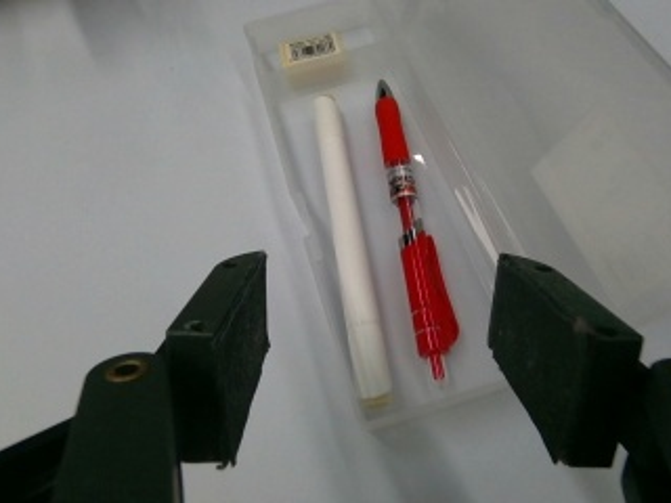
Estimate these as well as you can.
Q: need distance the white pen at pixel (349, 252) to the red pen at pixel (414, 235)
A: roughly 1.1 inches
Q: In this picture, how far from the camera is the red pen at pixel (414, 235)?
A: roughly 7.2 inches
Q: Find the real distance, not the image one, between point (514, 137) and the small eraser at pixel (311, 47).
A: roughly 4.4 inches
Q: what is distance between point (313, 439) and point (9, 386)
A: roughly 5.0 inches
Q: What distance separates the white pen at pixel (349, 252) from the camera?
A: roughly 7.5 inches
